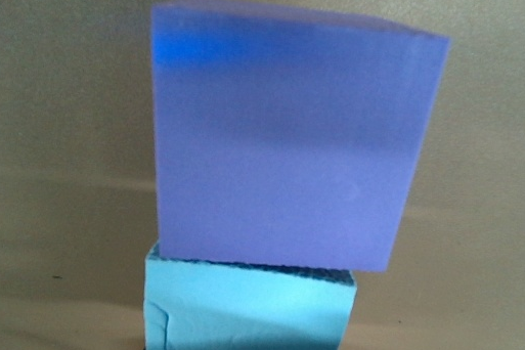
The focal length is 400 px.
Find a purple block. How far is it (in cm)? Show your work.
Pixel: (293, 111)
Edges: (155, 125), (420, 147)
Span in the image = sqrt((420 - 155)^2 + (147 - 125)^2) = 266 px
Actual span: about 5.8 cm
Depth = focal length * actual span / span in the image = 400 * 5.8 / 266 = 8.7 cm
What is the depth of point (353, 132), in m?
0.087
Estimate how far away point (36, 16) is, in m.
0.134
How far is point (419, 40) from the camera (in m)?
0.079
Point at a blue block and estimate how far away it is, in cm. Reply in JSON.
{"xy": [243, 337], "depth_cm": 11.3}
